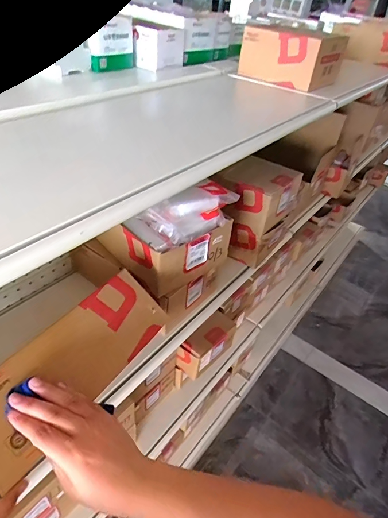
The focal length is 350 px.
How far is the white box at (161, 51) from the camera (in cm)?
79.3
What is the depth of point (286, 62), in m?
0.752
